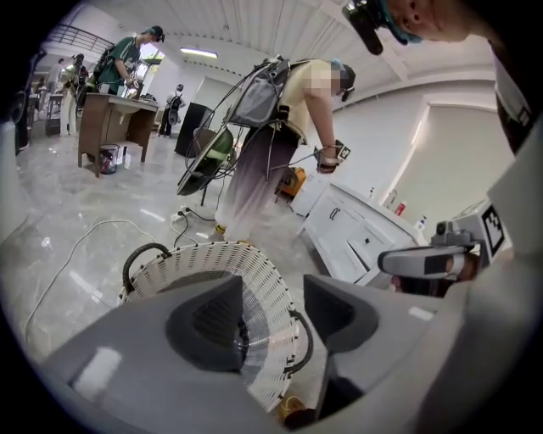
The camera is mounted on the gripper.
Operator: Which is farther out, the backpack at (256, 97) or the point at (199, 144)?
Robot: The point at (199, 144)
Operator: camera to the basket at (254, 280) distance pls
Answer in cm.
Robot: 40.8 centimeters
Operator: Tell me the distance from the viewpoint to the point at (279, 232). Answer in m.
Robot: 1.419 meters
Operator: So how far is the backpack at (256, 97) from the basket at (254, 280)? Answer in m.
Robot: 0.710 meters
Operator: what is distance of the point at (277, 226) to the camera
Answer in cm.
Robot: 151.9 centimeters
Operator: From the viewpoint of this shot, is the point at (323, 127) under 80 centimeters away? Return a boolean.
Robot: True
